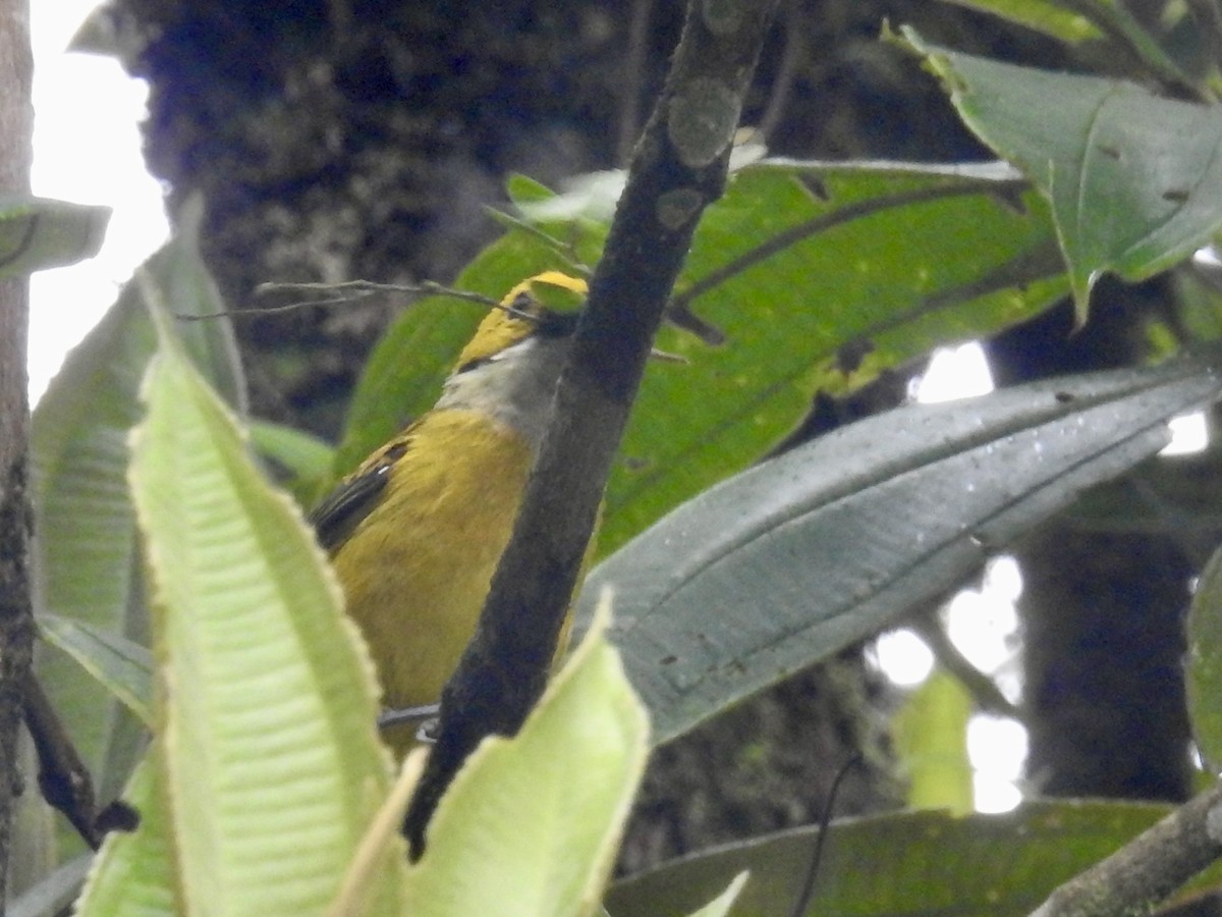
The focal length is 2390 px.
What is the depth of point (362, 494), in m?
0.550
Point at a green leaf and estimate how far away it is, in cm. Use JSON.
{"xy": [757, 307], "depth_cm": 46.3}
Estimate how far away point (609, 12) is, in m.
0.649
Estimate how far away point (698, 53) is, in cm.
33.8
